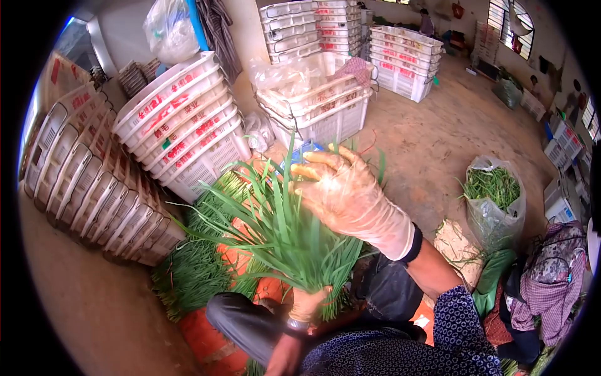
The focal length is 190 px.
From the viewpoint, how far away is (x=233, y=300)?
0.46 metres

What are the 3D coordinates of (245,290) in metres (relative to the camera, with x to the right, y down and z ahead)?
(-0.313, 0.471, 0.761)

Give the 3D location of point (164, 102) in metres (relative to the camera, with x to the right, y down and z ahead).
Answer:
(-0.697, -0.404, 0.634)

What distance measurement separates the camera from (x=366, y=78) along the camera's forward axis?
3.027ft

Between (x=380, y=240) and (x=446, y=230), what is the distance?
0.98 metres

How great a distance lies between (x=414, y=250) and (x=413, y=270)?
0.161ft

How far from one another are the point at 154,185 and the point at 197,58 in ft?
2.60

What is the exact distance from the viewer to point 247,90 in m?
1.15

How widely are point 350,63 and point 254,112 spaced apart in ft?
2.37

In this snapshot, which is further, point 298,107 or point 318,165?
point 298,107

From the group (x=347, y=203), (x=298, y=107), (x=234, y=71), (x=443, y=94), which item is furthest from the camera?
(x=443, y=94)

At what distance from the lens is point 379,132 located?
4.445 ft

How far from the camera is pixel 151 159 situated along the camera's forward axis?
72.0 centimetres

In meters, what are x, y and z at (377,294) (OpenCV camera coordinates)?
(0.191, 0.317, 0.489)

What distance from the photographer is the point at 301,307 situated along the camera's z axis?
412 mm

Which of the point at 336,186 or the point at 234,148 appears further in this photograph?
the point at 234,148

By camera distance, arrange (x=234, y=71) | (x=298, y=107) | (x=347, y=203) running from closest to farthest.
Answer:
(x=347, y=203)
(x=298, y=107)
(x=234, y=71)

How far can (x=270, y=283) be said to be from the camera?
2.800 ft

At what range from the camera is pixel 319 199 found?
0.25 m

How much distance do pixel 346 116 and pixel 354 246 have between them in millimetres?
969

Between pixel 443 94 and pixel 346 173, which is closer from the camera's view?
pixel 346 173

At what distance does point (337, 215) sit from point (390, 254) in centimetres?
9.8

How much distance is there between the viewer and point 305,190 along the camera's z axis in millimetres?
254
